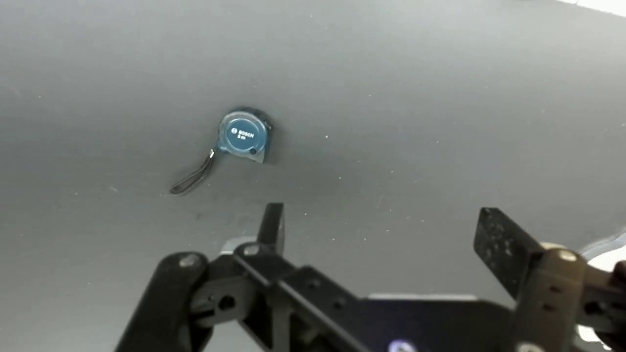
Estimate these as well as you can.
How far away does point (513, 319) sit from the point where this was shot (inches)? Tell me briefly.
Point (513, 319) is at a depth of 3.1 inches.

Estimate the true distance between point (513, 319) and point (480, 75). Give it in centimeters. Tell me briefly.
A string stretched from point (513, 319) to point (480, 75) would measure 42.7 centimeters.

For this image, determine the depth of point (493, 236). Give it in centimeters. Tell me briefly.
The range from the camera to point (493, 236) is 14.6 centimeters.

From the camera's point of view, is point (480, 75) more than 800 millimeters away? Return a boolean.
False

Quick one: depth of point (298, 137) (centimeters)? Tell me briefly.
Point (298, 137) appears at a camera distance of 46.6 centimeters.

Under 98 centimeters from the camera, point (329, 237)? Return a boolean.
True

